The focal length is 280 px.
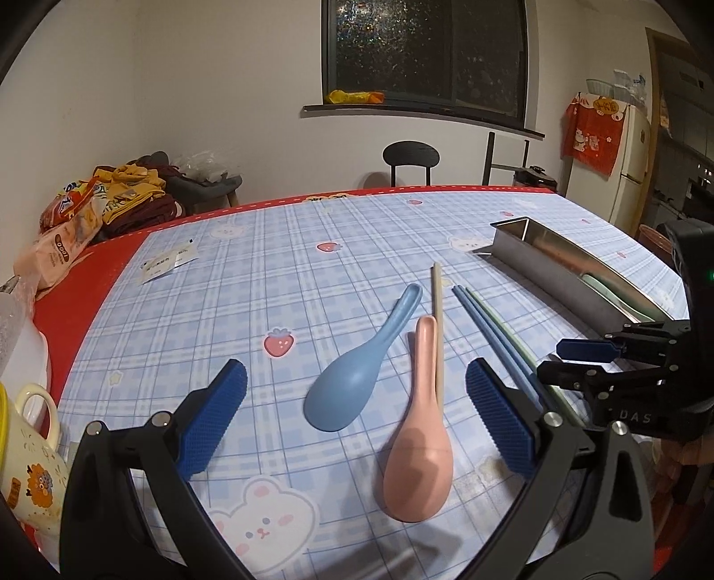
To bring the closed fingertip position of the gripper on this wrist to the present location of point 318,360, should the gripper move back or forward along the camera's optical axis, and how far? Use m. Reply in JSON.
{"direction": "forward", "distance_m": 0.067}

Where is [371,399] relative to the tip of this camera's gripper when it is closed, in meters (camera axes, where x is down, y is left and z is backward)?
(0.040, -0.010, -0.040)

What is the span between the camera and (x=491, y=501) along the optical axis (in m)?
0.105

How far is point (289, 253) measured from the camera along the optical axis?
327 millimetres

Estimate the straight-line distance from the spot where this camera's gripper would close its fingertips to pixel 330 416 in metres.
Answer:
0.051

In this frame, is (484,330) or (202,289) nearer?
(484,330)

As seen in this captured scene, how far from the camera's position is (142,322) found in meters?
0.219

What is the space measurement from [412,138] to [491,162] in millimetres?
575

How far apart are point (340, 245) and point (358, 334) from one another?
15.4 cm

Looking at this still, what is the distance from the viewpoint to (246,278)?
283 millimetres

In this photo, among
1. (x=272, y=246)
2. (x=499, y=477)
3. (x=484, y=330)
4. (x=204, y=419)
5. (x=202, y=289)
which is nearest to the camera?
(x=204, y=419)

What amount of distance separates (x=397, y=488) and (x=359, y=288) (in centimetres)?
18.8

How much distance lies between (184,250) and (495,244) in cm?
42.0

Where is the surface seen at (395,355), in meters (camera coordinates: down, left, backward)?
(0.052, -0.028, -0.201)

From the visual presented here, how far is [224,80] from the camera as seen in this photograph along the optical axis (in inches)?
31.29

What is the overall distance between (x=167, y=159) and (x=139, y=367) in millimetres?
1025

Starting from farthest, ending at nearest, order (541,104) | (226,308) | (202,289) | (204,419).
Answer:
(541,104)
(202,289)
(226,308)
(204,419)

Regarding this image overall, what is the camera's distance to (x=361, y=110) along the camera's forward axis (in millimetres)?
1053

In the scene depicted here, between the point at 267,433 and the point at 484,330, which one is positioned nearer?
the point at 267,433

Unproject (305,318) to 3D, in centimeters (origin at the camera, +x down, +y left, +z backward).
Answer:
(2.8, 4.5, -23.3)

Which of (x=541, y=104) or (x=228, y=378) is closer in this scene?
(x=228, y=378)

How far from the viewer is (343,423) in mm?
152

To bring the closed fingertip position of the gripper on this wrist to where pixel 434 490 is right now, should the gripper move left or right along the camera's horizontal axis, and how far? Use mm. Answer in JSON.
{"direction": "right", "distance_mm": 40}

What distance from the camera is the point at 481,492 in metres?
0.111

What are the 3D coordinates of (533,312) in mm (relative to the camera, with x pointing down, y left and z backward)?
(26, -177, -235)

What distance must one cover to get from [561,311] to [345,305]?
229mm

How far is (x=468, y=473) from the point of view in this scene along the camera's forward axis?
0.402ft
